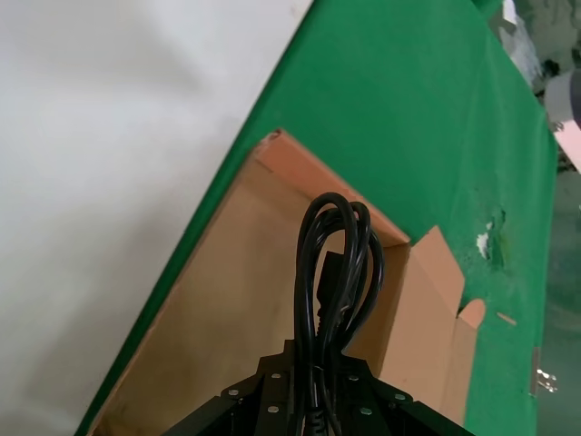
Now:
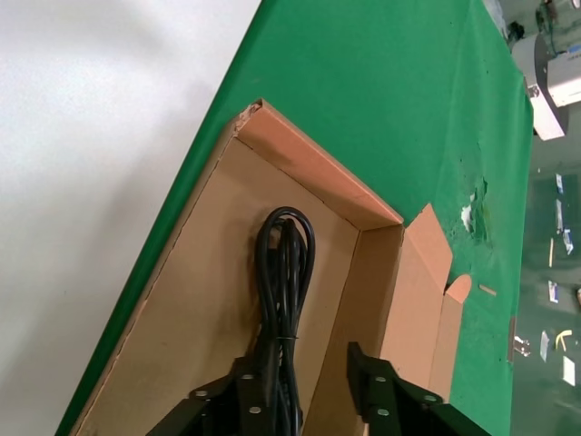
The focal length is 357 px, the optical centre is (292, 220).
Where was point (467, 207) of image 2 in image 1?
[484, 235]
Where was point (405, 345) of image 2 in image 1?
[411, 359]
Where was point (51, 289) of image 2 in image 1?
[99, 277]
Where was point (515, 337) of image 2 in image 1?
[538, 370]
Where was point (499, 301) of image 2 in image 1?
[520, 331]
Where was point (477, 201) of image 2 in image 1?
[495, 229]
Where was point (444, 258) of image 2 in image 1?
[455, 281]
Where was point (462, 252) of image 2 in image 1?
[477, 277]
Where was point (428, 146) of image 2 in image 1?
[442, 175]
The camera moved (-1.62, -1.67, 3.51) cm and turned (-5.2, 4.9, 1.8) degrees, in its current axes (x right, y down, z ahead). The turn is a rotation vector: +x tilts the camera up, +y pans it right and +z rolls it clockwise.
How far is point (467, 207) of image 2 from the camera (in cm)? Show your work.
In image 1: (484, 235)
Lens distortion: small
With the camera's turn undone = (484, 235) rotated by (5.2, -4.9, -1.8) degrees = (446, 197)
Shift in x = 446 − 467 = -21 px
Pixels from centre = 446 − 292 = 154 px
Depth = (focal length × move right − pixels from centre × move ahead) ÷ shift = (357 × (-1.62) − 154 × 3.51) ÷ (-21) = (-578.34 − 540.54) ÷ (-21) = -1118.88 ÷ (-21) = 53.3 cm
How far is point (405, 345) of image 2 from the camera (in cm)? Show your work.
In image 1: (411, 359)
Lens distortion: small
With the camera's turn undone = (411, 359) rotated by (5.2, -4.9, -1.8) degrees = (379, 317)
Shift in y = 317 − 345 = -28 px
Pixels from centre = 317 − 220 = 97 px
Depth = (focal length × move down − pixels from centre × move ahead) ÷ shift = (357 × (-1.67) − 97 × 3.51) ÷ (-28) = (-596.19 − 340.47) ÷ (-28) = -936.66 ÷ (-28) = 33.5 cm
